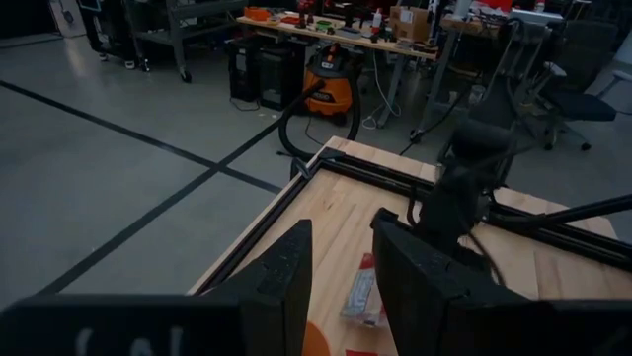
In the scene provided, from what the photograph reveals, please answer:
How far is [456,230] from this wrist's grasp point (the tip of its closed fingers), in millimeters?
353

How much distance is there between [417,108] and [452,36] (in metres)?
1.279

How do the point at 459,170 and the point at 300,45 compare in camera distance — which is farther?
the point at 300,45

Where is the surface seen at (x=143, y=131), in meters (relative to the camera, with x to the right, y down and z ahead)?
(-1.531, -0.440, 2.786)

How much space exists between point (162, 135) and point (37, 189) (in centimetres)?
95.4

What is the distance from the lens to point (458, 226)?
411 mm

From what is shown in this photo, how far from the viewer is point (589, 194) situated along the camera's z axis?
2.600 metres

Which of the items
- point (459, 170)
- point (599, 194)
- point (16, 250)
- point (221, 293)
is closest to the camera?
point (221, 293)

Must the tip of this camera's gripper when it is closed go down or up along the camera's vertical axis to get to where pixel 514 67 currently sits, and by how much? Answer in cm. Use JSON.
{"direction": "up", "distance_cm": 17.8}

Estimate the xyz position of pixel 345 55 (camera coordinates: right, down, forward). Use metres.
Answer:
(0.273, -1.272, 3.239)

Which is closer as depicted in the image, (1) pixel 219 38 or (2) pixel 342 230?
(2) pixel 342 230

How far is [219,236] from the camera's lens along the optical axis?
73.14 inches

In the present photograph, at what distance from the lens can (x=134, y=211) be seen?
196.2cm

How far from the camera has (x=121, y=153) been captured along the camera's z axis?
2.465 meters

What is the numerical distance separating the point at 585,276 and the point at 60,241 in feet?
7.269

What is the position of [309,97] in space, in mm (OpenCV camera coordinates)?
(-87, -841, 3212)

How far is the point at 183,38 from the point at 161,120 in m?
1.337

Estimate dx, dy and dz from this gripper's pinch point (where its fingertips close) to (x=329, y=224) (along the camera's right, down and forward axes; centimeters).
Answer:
(1.5, 7.8, 60.4)

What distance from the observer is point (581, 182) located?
8.954 feet

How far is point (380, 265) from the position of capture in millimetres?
96

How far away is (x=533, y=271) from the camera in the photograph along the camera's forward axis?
64.9cm

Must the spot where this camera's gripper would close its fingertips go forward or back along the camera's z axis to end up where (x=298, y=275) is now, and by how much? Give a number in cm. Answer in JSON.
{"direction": "back", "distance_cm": 3.4}

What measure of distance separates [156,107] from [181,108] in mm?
239

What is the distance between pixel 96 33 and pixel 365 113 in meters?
3.722

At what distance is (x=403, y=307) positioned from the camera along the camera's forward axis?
0.080 m

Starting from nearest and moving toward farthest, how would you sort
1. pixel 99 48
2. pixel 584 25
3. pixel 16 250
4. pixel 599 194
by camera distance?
pixel 16 250, pixel 599 194, pixel 584 25, pixel 99 48

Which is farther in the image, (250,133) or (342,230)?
(250,133)
